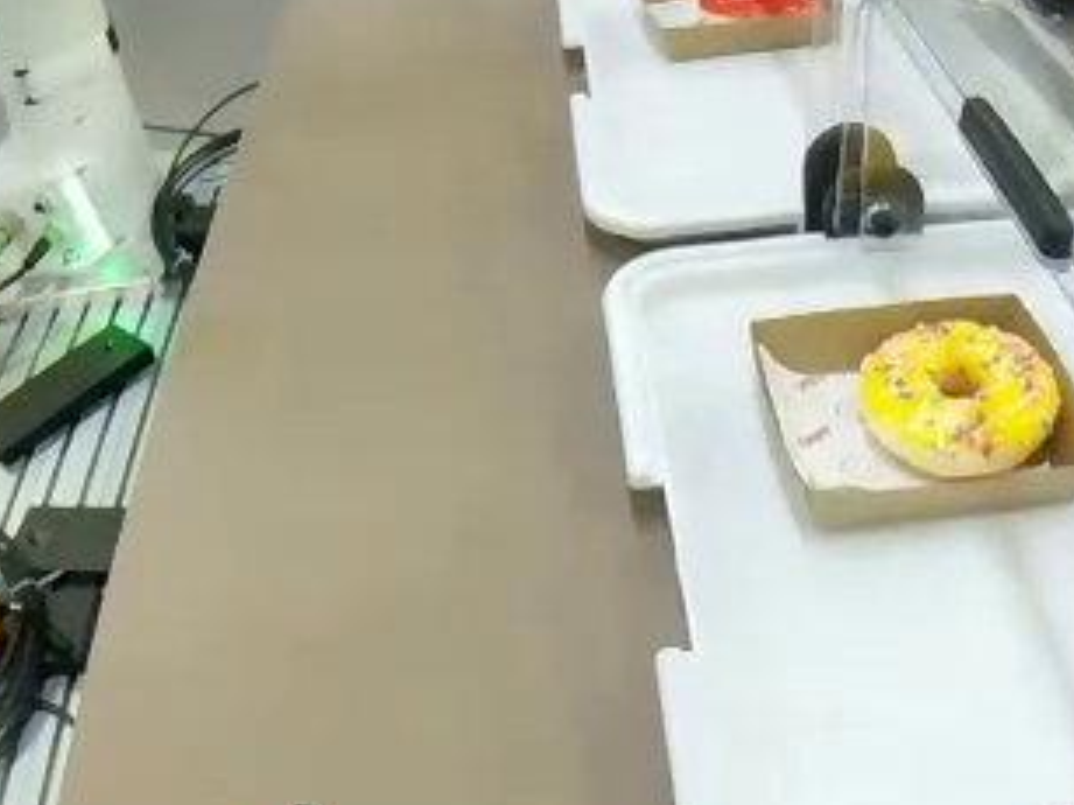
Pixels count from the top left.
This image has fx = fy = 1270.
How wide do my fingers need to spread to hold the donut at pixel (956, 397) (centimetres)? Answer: 9.2 cm or so.
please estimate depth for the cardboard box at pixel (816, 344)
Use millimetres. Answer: Estimated at 631 mm.
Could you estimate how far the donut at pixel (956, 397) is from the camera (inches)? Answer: 23.6 in from the camera.
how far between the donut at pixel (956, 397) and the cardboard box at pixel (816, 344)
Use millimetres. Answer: ~77 mm
